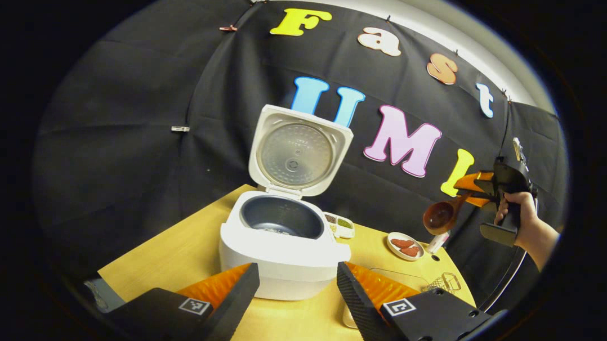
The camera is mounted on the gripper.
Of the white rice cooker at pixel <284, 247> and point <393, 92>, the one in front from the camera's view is the white rice cooker at pixel <284, 247>.
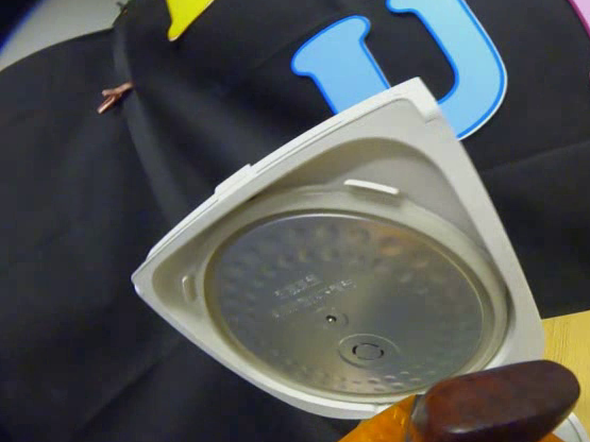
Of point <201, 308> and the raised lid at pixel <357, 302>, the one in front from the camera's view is the raised lid at pixel <357, 302>.
